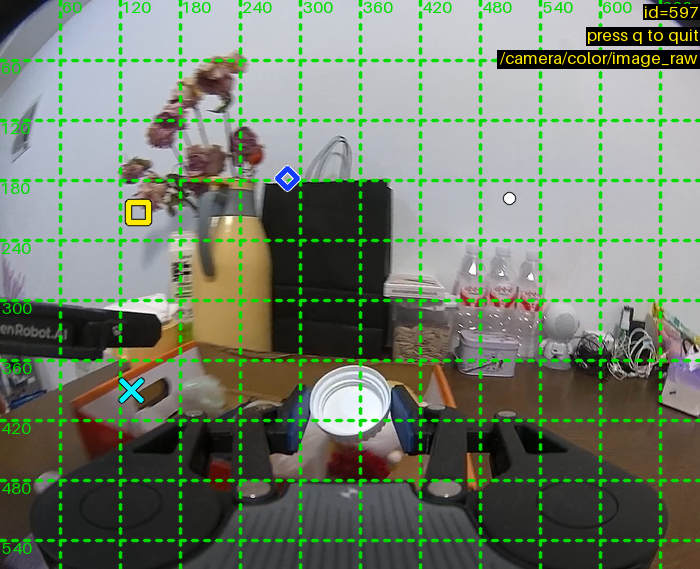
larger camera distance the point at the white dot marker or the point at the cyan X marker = point at the white dot marker
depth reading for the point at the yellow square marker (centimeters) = 78.0
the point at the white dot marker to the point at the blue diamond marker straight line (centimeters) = 48.4
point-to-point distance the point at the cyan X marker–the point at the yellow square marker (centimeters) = 74.3
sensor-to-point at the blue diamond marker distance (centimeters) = 67.6
